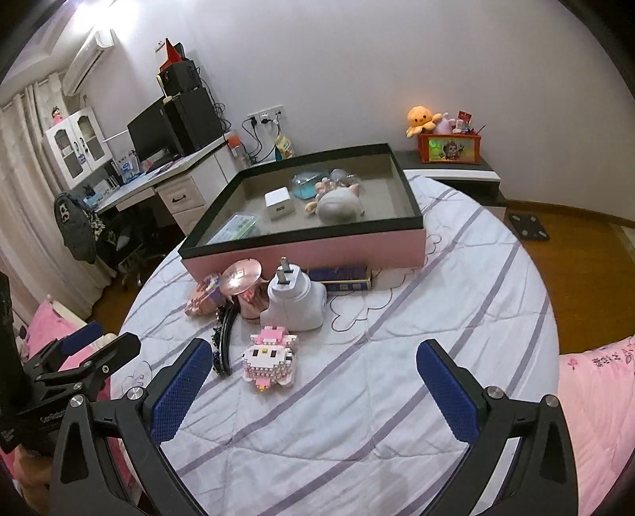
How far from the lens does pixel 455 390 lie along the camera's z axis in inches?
2.74

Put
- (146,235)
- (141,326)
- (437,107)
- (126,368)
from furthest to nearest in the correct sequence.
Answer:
(146,235) > (437,107) > (141,326) > (126,368)

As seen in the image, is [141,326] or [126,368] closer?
[126,368]

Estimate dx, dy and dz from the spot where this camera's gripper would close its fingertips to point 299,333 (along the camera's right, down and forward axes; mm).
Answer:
(-13, 19, 88)

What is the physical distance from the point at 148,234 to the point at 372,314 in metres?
2.016

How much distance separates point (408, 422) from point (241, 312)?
0.589 feet

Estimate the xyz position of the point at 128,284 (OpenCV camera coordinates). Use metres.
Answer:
(-1.679, 0.113, 1.776)

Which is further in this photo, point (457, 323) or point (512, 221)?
point (512, 221)

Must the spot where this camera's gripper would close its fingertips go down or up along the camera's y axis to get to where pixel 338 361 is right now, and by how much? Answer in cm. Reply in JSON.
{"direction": "down", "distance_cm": 3.6}

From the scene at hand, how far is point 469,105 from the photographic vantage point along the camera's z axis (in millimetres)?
901

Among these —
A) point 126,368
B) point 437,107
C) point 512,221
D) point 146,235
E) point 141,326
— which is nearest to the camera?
point 126,368

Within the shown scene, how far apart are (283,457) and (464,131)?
4.675ft

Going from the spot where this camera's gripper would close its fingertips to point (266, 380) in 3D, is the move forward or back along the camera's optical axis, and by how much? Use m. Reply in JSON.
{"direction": "forward", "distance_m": 0.045}

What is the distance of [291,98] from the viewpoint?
1.145 meters

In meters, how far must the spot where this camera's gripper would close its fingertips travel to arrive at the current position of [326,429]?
0.079

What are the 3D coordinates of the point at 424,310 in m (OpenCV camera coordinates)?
(0.098, 0.033, 0.197)

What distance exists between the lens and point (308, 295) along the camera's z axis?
0.663 feet

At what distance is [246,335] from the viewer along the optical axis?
230mm

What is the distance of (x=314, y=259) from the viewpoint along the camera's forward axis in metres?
0.246

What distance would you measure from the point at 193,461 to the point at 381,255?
25.9cm

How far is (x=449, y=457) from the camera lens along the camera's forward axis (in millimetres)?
108

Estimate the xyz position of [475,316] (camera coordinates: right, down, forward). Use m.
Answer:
(0.140, 0.038, 0.175)

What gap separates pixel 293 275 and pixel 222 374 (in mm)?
113

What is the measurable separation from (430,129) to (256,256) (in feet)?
3.728

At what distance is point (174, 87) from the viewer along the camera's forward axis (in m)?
0.896

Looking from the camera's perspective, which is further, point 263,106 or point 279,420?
point 263,106

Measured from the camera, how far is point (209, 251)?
261mm
